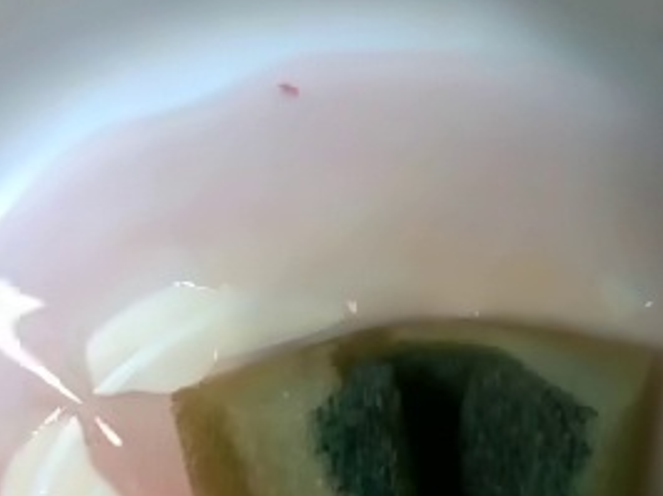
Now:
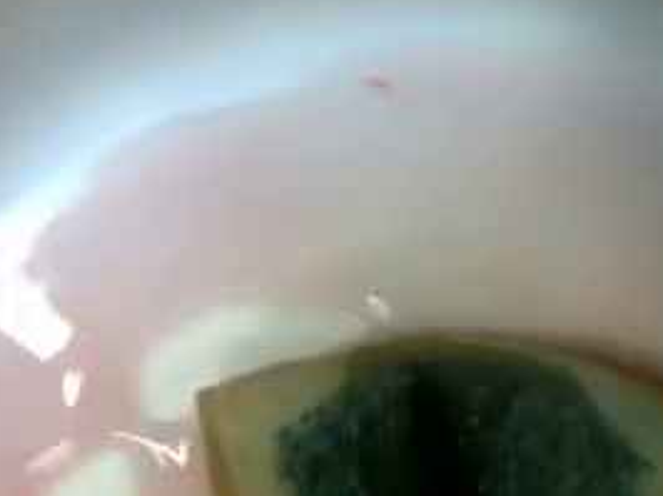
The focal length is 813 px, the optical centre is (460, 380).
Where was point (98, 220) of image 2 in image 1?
[28, 207]
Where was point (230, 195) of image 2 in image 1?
[147, 179]
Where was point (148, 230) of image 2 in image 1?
[74, 213]
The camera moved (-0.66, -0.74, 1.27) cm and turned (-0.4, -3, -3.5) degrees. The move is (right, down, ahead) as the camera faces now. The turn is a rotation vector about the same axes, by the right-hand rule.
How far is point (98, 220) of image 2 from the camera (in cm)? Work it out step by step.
Same point in image 1: (28, 207)
Lens distortion: small
Without the rotation = (28, 207) rotated by (0.4, 3, 3.5) degrees = (92, 181)
Parallax in y = 181 - 220 = -39 px
Pixels from centre = 181 - 380 = -199 px
Depth = (focal length * move down - pixels from centre * move ahead) / parallax = (813 * (-0.74) - (-199) * 1.27) / (-39) = (-601.62 - (-252.73)) / (-39) = -348.89 / (-39) = 8.9 cm
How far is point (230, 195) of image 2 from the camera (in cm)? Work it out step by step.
Same point in image 1: (147, 179)
Lens distortion: small
Without the rotation = (147, 179) rotated by (0.4, 3, 3.5) degrees = (207, 160)
Parallax in y = 160 - 195 = -35 px
Pixels from centre = 160 - 380 = -220 px
Depth = (focal length * move down - pixels from centre * move ahead) / parallax = (813 * (-0.74) - (-220) * 1.27) / (-35) = (-601.62 - (-279.4)) / (-35) = -322.22 / (-35) = 9.2 cm
